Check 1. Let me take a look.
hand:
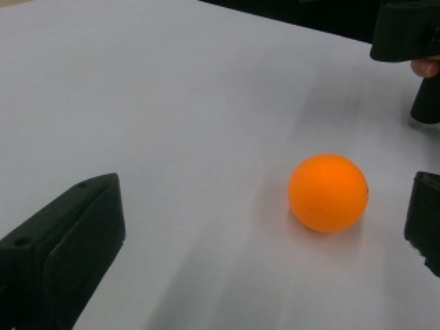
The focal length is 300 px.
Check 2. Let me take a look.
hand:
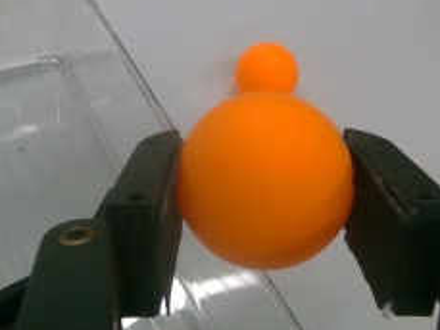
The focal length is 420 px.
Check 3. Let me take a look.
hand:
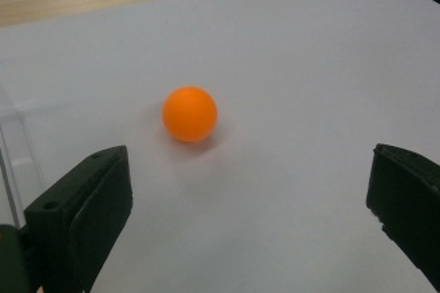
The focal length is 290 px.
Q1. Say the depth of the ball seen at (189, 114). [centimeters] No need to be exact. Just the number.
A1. 20

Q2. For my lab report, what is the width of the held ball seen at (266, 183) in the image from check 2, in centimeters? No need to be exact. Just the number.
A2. 3

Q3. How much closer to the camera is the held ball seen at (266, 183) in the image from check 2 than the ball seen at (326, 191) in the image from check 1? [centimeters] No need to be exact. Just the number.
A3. 7

